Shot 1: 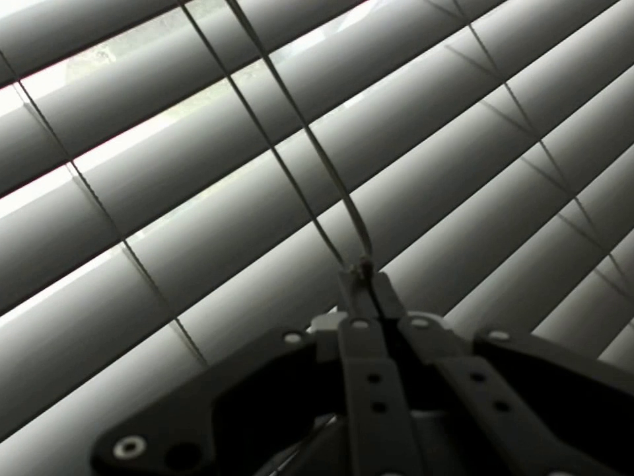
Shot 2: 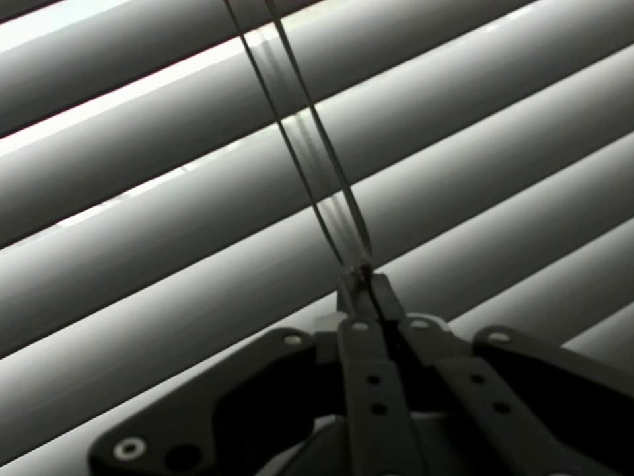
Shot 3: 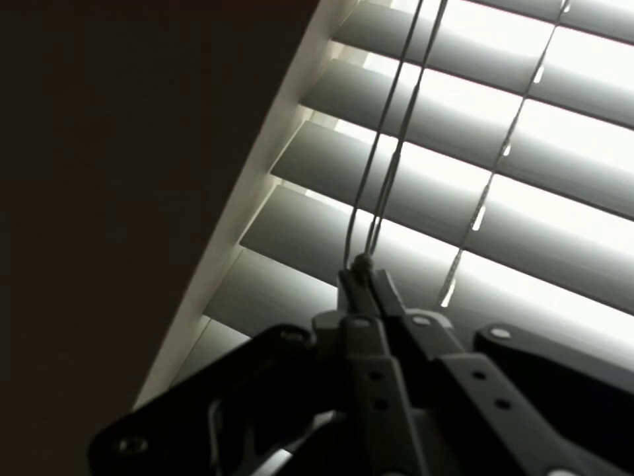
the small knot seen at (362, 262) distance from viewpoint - 17 cm
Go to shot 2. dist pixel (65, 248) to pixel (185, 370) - 8 cm
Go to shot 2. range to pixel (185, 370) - 23 cm
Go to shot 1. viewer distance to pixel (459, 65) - 32 cm
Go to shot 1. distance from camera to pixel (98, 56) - 24 cm
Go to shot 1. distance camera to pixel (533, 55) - 35 cm
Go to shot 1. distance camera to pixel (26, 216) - 22 cm
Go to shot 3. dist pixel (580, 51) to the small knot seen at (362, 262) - 21 cm
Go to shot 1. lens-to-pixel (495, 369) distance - 11 cm
